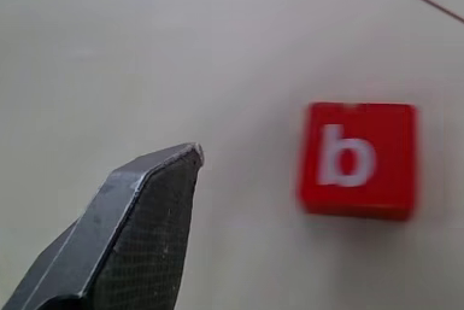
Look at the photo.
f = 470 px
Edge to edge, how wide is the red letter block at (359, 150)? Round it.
3cm
